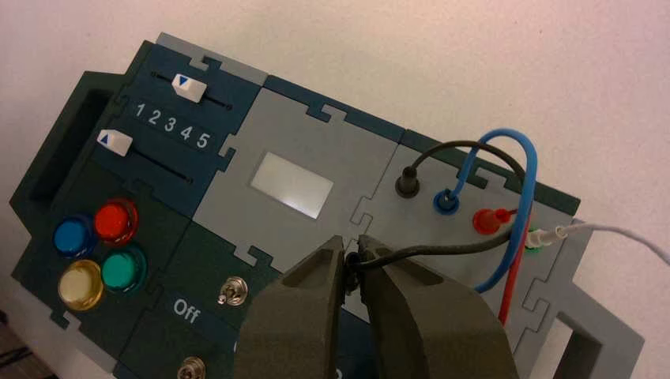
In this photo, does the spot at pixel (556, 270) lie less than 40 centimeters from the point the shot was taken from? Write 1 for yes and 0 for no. 1
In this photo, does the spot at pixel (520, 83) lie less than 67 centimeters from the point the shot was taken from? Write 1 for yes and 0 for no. 1
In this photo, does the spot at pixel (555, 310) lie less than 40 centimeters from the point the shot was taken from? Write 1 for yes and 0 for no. 1
